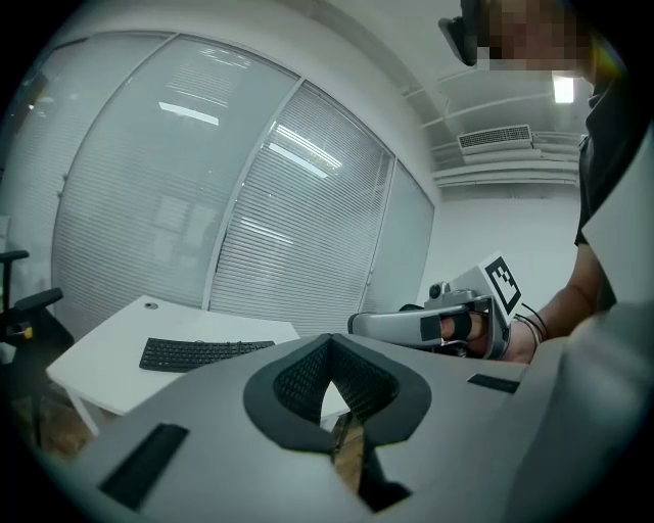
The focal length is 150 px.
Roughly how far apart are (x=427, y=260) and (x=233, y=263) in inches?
80.71

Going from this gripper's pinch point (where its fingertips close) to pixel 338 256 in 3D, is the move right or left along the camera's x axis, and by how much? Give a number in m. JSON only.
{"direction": "right", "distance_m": 0.063}

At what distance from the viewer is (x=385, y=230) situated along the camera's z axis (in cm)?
124.3

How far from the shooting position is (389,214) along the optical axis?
125.8 centimetres

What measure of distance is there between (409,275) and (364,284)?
0.70 meters

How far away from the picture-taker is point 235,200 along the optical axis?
0.64 metres

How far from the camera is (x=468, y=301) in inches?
4.70

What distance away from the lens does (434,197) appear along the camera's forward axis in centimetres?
176.7

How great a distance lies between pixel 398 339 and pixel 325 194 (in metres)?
0.94

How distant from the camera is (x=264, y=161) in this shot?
69.4 cm

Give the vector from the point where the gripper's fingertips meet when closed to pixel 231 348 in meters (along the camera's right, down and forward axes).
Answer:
(-0.318, 0.228, 0.299)

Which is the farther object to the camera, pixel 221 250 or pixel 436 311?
pixel 221 250

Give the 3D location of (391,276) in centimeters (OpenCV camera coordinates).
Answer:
(59.1, 13.8, 136.6)

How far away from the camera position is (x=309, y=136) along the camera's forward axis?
31.53 inches

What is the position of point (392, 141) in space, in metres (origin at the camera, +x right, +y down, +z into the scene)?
(0.624, -1.161, 1.202)

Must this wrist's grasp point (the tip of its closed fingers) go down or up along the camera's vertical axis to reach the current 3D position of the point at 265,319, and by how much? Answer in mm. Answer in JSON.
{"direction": "down", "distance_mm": 269}

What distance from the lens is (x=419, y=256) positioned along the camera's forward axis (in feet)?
5.39

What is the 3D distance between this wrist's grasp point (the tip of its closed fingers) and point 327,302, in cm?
93.2

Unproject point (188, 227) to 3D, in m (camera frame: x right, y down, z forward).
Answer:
(-0.628, -0.154, 0.545)

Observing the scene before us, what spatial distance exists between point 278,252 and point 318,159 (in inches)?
24.62

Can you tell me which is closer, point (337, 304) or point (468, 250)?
point (337, 304)

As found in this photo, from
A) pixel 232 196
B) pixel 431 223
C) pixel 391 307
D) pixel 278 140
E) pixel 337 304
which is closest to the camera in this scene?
pixel 232 196

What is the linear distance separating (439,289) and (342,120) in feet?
4.33

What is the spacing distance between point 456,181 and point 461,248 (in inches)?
35.69

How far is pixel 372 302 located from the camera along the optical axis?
1258 millimetres

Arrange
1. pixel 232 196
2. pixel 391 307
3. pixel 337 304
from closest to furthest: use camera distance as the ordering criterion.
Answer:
1. pixel 232 196
2. pixel 337 304
3. pixel 391 307

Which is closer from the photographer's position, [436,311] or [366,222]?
[436,311]
